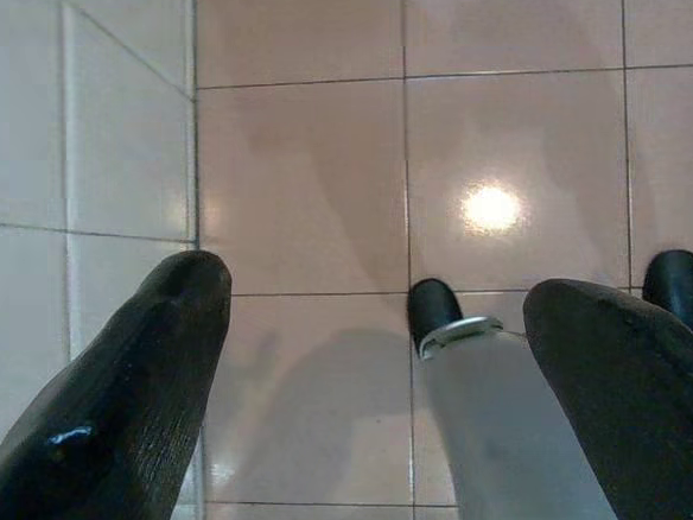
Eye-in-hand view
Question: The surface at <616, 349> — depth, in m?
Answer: 0.074 meters

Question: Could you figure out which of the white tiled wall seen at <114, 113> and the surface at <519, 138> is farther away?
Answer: The surface at <519, 138>

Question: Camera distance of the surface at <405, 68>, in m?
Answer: 0.635 meters

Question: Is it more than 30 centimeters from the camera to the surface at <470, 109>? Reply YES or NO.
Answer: YES

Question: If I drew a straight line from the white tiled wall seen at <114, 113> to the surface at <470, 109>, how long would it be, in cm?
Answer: 42.4 centimeters

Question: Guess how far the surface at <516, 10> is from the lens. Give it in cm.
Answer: 62.2 centimeters

